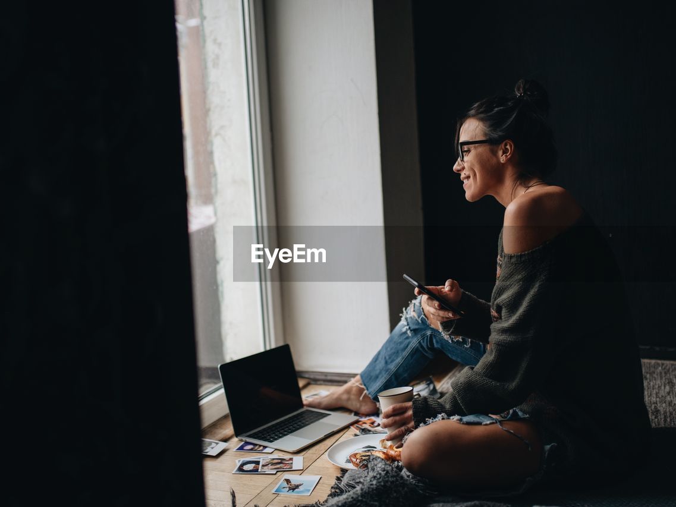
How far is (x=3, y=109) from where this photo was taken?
614 millimetres

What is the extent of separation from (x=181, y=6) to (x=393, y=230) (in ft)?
4.19

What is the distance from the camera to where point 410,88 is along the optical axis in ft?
9.84

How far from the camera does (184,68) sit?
2332 millimetres

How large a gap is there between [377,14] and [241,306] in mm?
1415

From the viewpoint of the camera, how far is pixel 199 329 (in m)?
2.36

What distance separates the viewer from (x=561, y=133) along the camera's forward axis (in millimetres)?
2809

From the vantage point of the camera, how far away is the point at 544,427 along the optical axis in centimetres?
146

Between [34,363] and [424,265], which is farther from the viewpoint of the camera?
[424,265]

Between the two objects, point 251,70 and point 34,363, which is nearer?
point 34,363

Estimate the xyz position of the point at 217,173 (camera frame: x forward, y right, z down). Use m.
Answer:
(2.59, -0.51, -0.34)

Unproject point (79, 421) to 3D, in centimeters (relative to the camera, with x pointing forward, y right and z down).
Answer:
(70, -29, 19)

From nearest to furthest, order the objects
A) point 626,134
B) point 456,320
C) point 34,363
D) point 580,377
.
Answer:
point 34,363, point 580,377, point 456,320, point 626,134

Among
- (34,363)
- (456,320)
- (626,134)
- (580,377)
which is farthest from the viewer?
(626,134)

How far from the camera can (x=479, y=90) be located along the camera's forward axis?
294 centimetres

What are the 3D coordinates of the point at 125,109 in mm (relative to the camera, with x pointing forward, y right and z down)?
(703, -245, -166)

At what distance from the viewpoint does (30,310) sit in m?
0.65

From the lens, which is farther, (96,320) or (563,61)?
(563,61)

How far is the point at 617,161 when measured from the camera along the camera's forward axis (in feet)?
8.97

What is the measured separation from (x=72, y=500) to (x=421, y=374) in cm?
220

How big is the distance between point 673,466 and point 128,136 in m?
1.51

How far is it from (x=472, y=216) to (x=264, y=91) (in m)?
1.17

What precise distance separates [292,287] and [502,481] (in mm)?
1586
